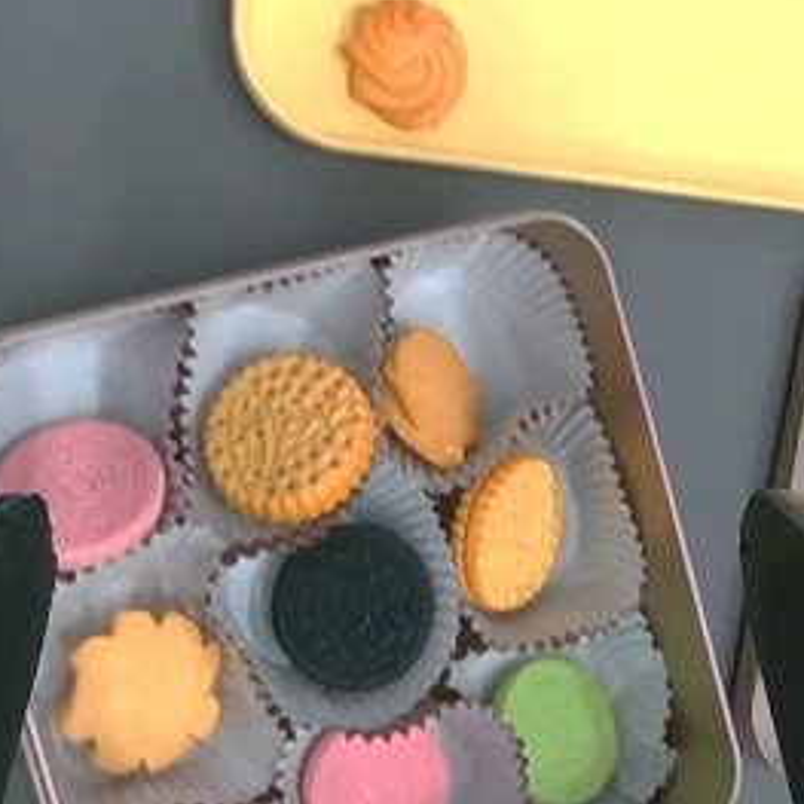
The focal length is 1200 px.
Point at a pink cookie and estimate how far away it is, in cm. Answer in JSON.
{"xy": [96, 472], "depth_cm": 30.6}
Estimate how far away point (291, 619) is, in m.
0.33
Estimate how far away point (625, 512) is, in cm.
35.8
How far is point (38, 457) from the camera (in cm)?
30.7
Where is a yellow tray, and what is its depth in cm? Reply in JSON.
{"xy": [707, 7], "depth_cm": 43.2}
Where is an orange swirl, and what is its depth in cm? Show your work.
Location: (408, 53)
Edge pixels: (350, 64), (466, 64)
Size in pixels = 466 - 350 = 116 px
Real size ≈ 3.7 cm
Distance from the camera = focal length × real size / size in pixels = 1200 × 3.7 / 116 = 38.3 cm
